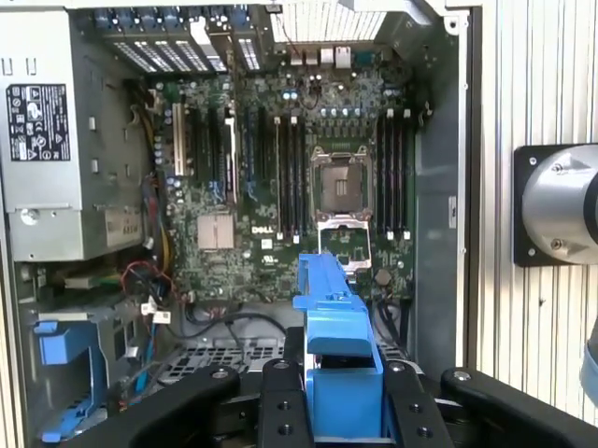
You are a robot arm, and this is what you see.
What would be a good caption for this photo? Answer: A robot gripper with blue fingertips reaches into an open desktop computer.
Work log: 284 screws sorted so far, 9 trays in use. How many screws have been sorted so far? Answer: 284 screws
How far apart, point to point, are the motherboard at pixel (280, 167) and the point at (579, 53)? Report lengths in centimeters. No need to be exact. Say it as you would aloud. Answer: forty-two centimetres
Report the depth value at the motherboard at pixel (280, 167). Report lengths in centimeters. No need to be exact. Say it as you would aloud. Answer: forty-six centimetres
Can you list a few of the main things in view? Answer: Computer case, circuit board, cables, gripper, round metal fixture
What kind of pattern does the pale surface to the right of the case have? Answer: Parallel vertical lines or grooves
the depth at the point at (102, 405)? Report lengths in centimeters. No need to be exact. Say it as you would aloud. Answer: thirty-nine centimetres
